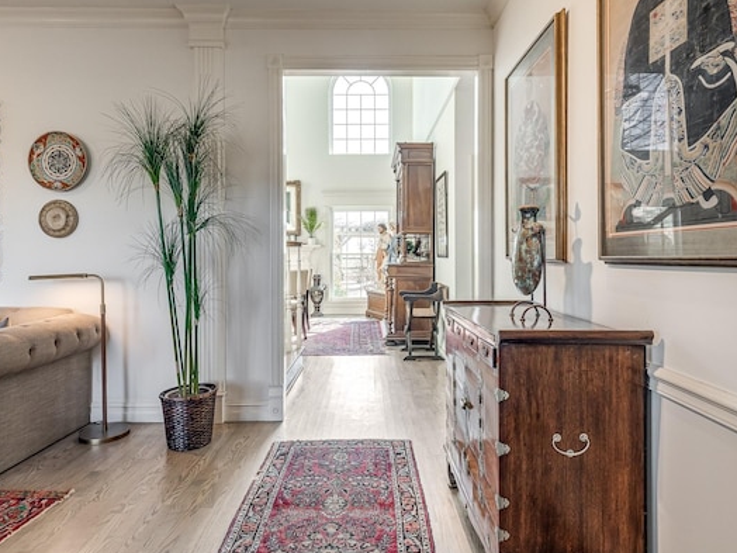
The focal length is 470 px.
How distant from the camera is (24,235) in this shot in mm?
3327

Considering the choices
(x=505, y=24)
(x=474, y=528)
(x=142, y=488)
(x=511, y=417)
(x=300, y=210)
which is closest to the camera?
(x=511, y=417)

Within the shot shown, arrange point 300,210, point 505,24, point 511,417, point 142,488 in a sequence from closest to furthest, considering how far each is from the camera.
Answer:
point 511,417, point 142,488, point 505,24, point 300,210

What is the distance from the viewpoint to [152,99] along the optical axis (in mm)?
3294

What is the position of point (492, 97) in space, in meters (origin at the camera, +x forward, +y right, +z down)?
(3.29, 0.88, -1.27)

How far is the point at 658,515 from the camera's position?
1.46m

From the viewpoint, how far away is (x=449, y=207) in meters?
5.11

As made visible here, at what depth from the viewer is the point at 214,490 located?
2403 mm

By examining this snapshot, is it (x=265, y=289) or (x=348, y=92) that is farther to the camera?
(x=348, y=92)

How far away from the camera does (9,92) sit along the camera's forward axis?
10.7 ft

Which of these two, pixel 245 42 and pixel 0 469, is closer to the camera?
pixel 0 469

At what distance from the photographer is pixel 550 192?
7.01 ft

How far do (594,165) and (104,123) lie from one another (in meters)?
3.19

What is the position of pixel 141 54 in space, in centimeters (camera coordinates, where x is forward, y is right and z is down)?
(328, -161, -158)

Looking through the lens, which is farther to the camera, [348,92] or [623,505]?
[348,92]

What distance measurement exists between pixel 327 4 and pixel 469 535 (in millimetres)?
3199

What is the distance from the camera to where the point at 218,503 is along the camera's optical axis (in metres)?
2.28

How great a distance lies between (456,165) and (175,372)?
3.15 m

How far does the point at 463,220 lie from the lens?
4.77 m

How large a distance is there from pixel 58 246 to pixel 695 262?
12.2ft

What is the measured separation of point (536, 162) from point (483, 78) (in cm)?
127

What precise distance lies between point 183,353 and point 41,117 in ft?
6.42

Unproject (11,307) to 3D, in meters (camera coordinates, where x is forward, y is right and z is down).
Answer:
(3.32, -2.49, 0.21)
